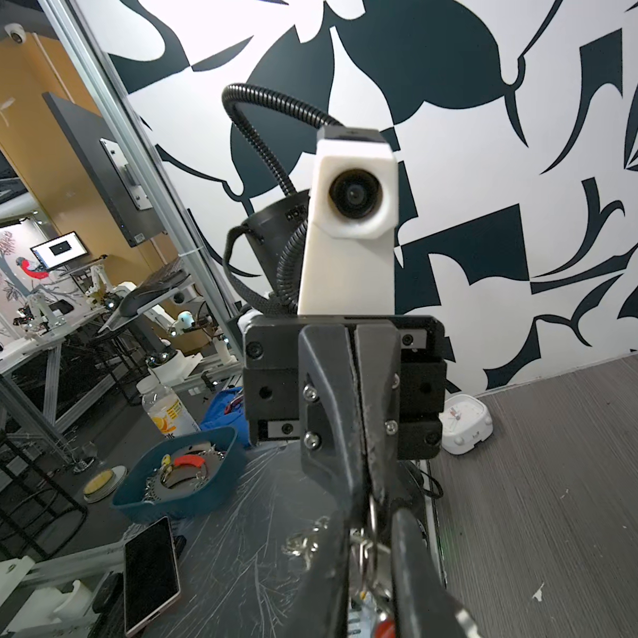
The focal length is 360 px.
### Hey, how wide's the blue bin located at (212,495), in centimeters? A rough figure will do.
26 cm

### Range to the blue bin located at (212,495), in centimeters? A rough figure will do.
64 cm

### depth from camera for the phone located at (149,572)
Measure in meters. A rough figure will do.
0.55 m

